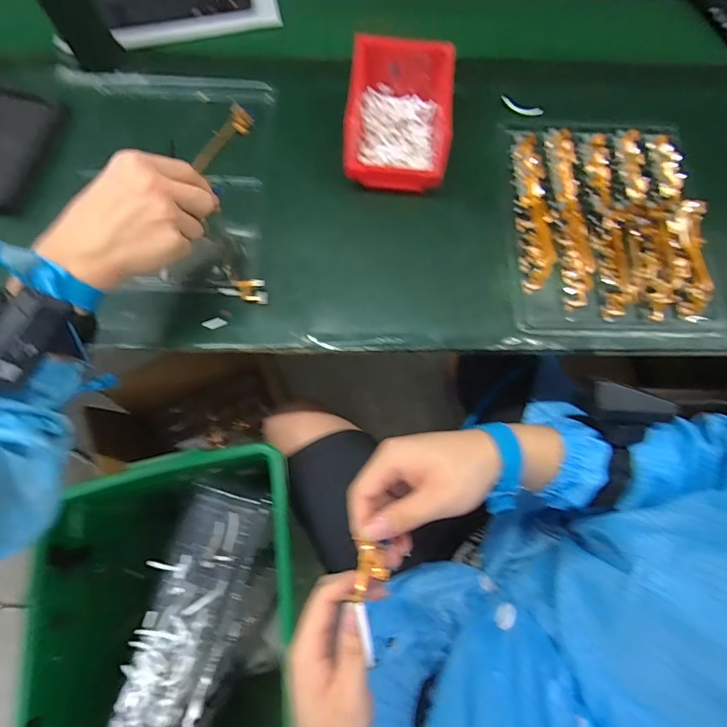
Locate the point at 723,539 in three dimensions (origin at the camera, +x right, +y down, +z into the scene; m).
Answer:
(0.205, 0.100, 0.237)

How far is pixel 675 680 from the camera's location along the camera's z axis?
19.8cm

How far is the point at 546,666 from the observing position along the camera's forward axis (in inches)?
10.06

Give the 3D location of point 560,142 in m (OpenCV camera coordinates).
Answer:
(0.239, -0.269, 0.506)

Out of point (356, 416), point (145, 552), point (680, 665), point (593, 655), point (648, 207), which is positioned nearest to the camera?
point (680, 665)

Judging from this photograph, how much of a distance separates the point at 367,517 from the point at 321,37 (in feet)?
2.370

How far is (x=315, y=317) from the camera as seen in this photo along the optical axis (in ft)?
1.425

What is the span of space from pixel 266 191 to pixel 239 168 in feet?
0.181

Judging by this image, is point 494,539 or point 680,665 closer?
point 680,665

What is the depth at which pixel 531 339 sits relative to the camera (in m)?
0.438

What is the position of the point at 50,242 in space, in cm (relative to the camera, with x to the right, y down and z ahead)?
(-24.0, -9.2, 31.9)

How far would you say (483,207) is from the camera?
47.9 centimetres

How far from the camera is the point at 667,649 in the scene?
0.209 meters

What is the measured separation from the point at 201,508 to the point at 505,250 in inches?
19.73

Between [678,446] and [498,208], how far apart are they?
30.1 cm

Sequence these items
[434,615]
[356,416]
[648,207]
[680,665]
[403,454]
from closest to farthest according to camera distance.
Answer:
[680,665], [403,454], [434,615], [648,207], [356,416]

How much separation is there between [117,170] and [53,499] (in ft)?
0.893

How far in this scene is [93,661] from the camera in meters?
0.550

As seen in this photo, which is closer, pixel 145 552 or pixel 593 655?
pixel 593 655

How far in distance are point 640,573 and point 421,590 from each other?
0.261 m

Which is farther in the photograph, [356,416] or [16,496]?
[356,416]

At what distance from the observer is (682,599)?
21.8 centimetres

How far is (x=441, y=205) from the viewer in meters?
0.479
